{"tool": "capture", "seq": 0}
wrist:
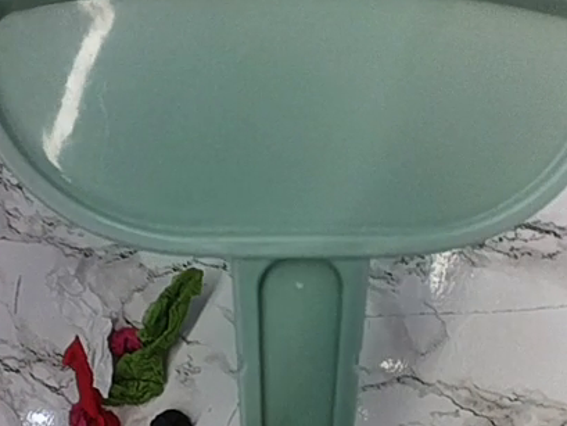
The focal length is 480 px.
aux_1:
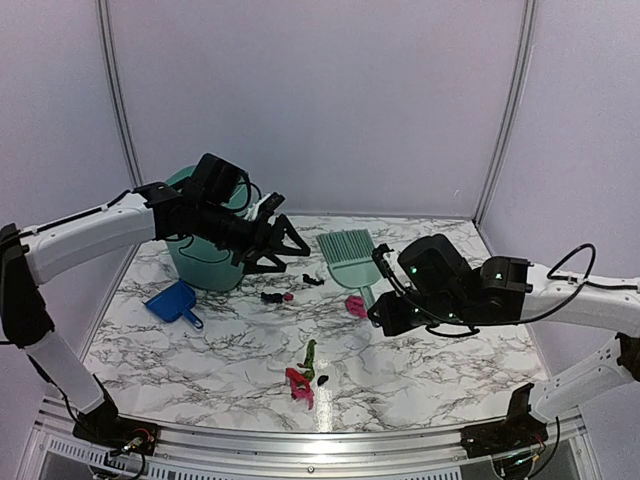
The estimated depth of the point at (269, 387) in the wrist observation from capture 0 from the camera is 8.0 cm.
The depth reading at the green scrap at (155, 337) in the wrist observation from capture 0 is 24.9 cm.
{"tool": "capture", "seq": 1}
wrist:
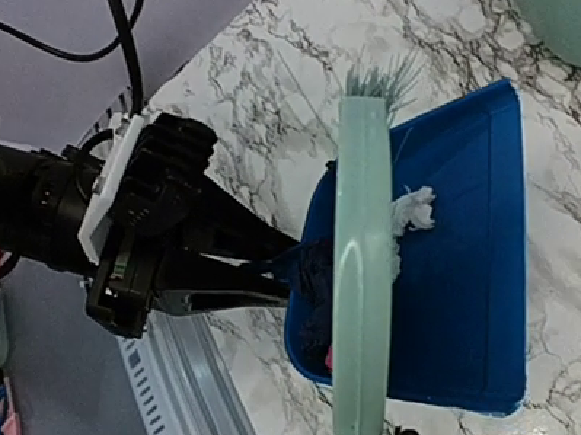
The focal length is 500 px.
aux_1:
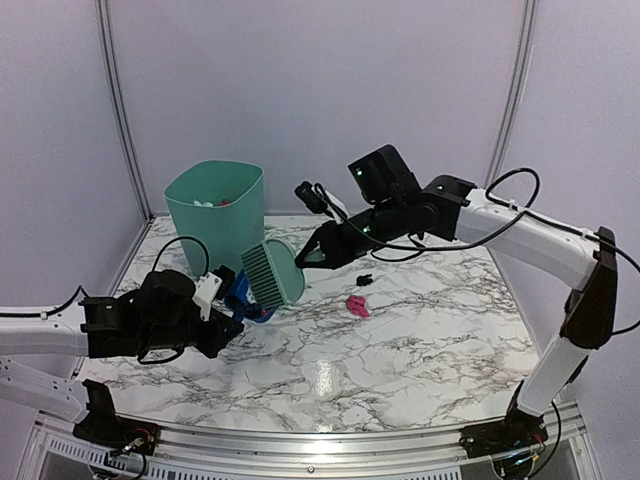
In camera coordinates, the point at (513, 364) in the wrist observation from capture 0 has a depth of 22.9 cm.
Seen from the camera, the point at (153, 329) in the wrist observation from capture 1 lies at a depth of 49.5 cm.
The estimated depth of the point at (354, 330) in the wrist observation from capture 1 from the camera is 8.1 cm.
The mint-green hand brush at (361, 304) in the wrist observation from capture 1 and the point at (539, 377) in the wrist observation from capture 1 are 26.8 cm apart.
